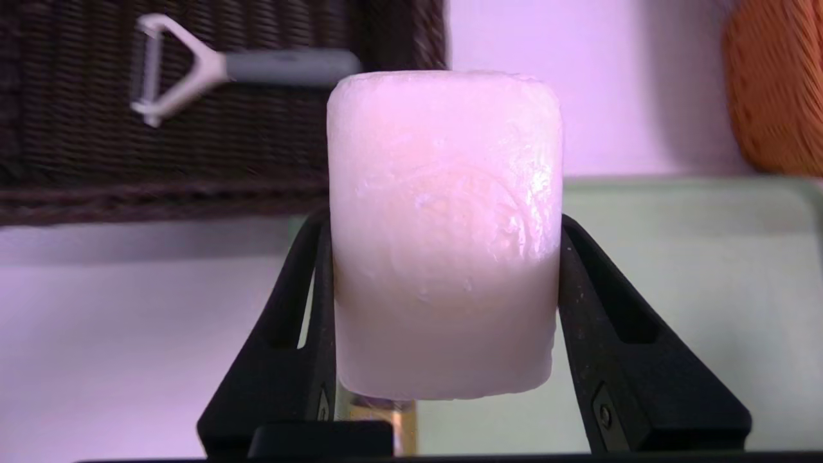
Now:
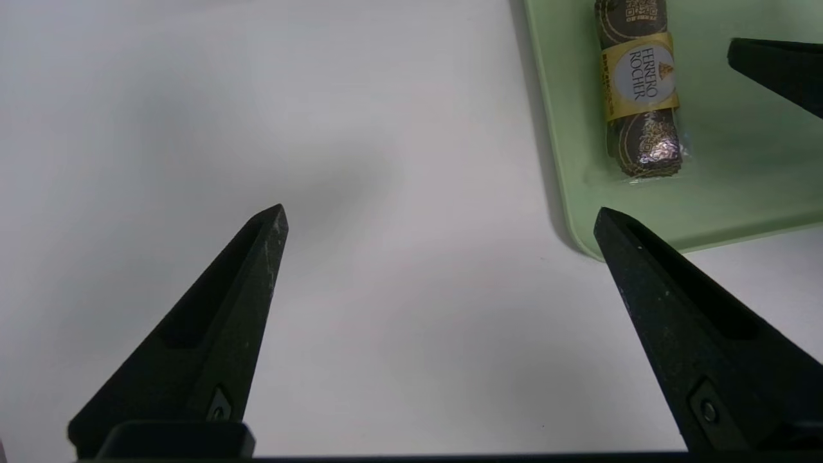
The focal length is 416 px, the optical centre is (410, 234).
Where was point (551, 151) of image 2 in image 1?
out of view
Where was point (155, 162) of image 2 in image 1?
out of view
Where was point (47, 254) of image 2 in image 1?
out of view
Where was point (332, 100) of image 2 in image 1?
[82, 391]
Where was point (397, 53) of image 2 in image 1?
[164, 352]
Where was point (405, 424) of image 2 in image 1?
out of view
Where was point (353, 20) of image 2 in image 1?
[127, 310]
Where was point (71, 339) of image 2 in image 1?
out of view
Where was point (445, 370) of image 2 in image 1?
out of view
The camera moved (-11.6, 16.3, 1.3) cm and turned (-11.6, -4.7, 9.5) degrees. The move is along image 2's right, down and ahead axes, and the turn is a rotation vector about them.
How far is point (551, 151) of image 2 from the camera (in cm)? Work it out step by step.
In image 1: out of view, so can't triangulate
Depth by eye ≈ 27.4 cm
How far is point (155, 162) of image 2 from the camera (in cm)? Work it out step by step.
In image 1: out of view, so can't triangulate
Depth by eye ≈ 28.3 cm
